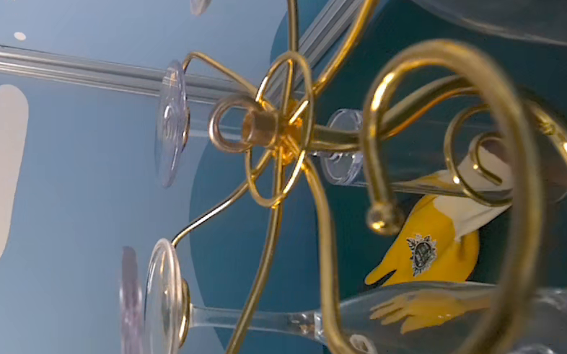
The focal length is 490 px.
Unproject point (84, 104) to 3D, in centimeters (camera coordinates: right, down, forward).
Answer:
(-35.6, -12.6, 82.4)

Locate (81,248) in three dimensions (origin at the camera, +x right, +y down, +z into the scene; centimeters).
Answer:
(-32.8, 10.9, 74.5)

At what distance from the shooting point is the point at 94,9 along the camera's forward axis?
704mm

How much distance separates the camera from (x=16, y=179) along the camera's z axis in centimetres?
73.1

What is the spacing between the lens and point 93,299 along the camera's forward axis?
727 millimetres

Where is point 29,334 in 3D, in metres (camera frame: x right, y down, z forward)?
(-0.384, 0.228, 0.669)

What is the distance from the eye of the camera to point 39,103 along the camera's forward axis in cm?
78.8

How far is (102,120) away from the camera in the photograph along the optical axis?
82.9cm

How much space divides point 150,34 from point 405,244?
47.1cm

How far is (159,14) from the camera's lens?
0.732 m

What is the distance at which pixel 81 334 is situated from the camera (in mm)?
702

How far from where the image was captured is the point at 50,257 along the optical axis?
71.7cm

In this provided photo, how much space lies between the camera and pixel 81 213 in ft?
2.502
